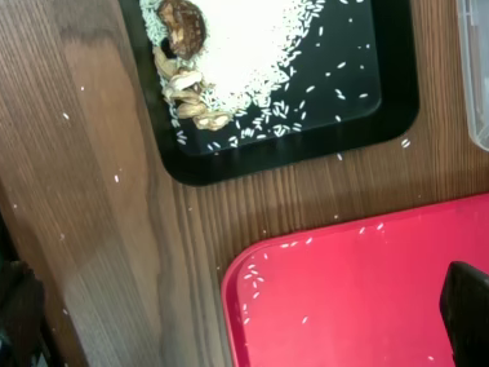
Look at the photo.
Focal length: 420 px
1. How far away along the pointing direction is the red tray at (332, 290) from the gripper fingertips? Report lengths in mm.
209 millimetres or so.
2. How far away along the pointing direction is the black tray at (377, 116) from the gripper fingertips? Report lengths in mm.
241 millimetres or so.
3. How far do I need to slide sideways to line up with the red tray at (332, 290)? Report lengths in mm.
Close to 82 millimetres right.
4. What direction, left or right, puts the gripper in line with the black tray at (377, 116)?
The black tray at (377, 116)? right.
5. up/down in my cam frame to face the red tray at (332, 290)
Looks like down.
